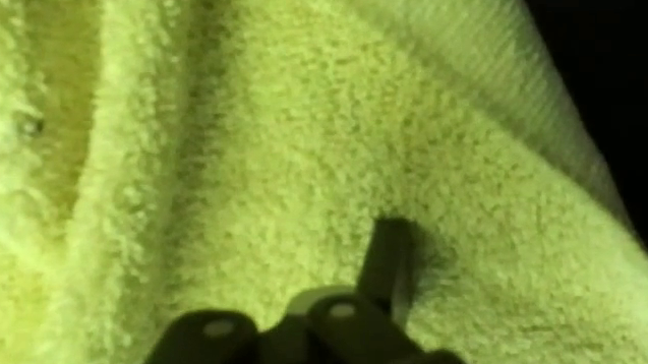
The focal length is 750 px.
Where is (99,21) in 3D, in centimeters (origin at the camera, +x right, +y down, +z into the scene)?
(-4.5, -3.3, 15.9)

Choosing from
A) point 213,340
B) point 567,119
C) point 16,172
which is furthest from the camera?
point 16,172

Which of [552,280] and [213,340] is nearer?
[213,340]

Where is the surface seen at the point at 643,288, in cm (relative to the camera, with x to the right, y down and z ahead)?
(6.7, 2.2, 15.0)

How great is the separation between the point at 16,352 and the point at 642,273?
0.457ft

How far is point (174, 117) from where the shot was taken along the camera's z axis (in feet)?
0.52

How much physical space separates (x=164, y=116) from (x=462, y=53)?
0.204 feet

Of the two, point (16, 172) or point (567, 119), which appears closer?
point (567, 119)

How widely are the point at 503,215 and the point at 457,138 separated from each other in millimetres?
19

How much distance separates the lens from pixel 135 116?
157 millimetres

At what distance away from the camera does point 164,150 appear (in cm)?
16.0

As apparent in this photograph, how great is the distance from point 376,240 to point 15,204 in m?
0.08

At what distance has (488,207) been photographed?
0.15 meters

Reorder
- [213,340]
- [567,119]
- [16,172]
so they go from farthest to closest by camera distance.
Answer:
1. [16,172]
2. [567,119]
3. [213,340]

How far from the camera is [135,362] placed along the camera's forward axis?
168mm

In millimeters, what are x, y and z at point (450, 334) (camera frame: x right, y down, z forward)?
(28, 33, 161)

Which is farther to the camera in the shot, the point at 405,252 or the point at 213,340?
the point at 405,252

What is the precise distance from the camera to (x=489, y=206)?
0.15 m

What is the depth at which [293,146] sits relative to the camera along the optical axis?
0.16 metres

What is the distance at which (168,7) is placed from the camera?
152 millimetres

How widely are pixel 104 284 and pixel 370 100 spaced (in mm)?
67

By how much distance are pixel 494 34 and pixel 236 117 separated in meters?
0.06

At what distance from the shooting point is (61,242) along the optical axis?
169 millimetres
